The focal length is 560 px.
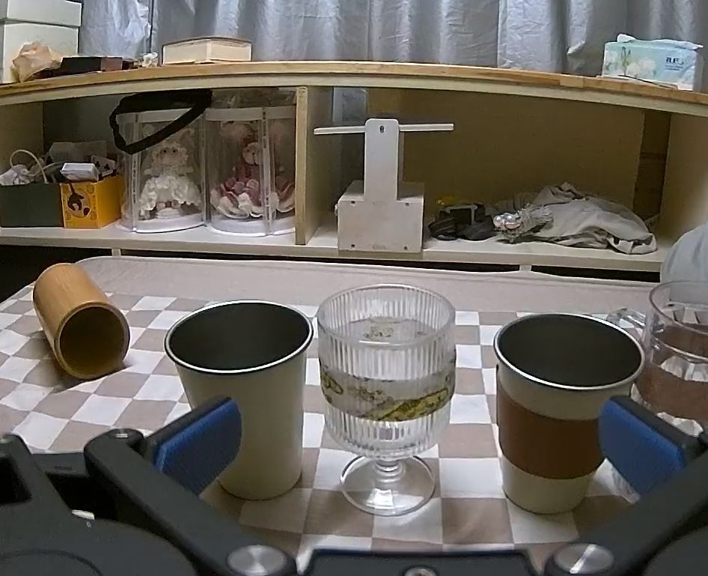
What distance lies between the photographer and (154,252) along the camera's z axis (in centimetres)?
94.5

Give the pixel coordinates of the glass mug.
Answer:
(700,356)

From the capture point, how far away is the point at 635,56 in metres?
0.841

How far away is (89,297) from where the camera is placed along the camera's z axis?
442 millimetres

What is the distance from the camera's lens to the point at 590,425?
264mm

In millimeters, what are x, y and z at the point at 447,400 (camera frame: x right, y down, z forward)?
(49, 60, 291)

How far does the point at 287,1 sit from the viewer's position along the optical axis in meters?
1.039

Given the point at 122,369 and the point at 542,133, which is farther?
the point at 542,133

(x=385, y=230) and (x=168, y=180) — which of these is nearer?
(x=385, y=230)

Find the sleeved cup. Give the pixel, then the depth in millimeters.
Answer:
[563, 408], 261 millimeters

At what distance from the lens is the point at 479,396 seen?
428mm

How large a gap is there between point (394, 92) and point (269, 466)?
0.856m

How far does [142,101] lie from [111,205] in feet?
0.717

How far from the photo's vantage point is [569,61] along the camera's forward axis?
101.8 centimetres

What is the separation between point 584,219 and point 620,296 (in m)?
0.186

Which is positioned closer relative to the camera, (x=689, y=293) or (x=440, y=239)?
(x=689, y=293)

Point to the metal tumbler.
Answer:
(245, 402)

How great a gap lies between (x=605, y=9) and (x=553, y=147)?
335 mm

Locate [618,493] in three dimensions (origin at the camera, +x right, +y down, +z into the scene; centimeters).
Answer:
(16.5, 13.5, 31.1)

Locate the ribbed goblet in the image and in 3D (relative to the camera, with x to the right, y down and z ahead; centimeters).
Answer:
(386, 386), at (1.5, 4.8, 27.1)

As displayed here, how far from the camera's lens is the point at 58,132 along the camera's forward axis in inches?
44.66
